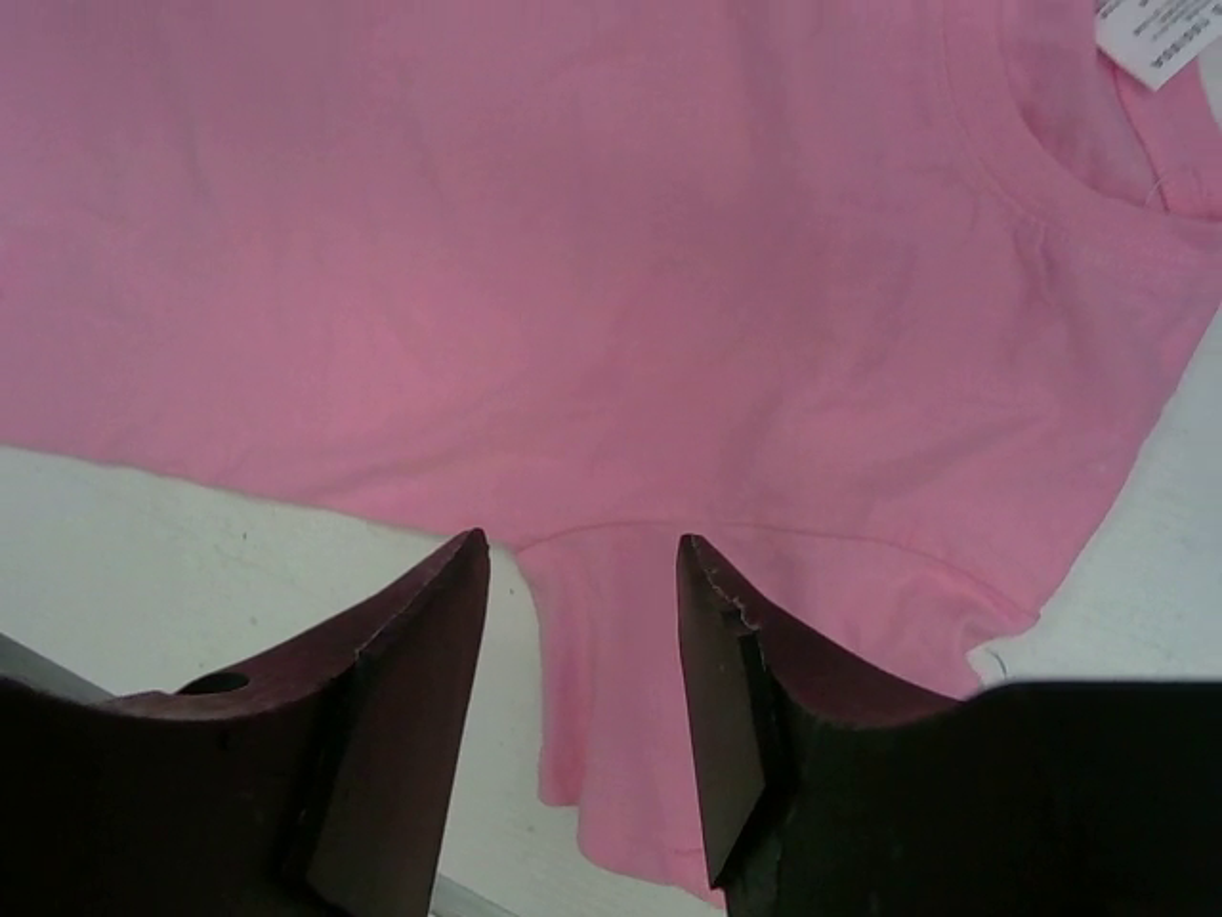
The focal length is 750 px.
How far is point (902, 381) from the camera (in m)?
0.267
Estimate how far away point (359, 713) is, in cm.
7.5
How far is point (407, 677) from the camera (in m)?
0.092
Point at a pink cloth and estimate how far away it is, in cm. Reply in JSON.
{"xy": [837, 287], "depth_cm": 27.0}
